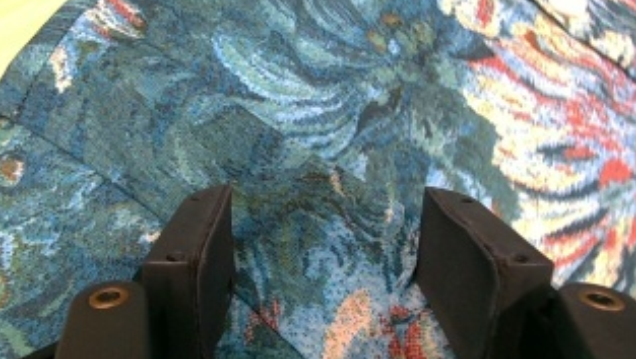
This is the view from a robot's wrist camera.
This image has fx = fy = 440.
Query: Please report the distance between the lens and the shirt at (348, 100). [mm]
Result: 121 millimeters
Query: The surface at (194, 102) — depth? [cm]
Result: 11.8 centimeters
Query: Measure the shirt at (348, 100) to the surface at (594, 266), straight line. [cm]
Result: 7.0 centimeters
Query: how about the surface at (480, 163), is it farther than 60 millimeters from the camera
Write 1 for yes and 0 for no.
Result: 1
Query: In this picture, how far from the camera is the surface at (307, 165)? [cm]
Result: 10.5 centimeters
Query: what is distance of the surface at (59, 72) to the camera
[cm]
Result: 13.4 centimeters
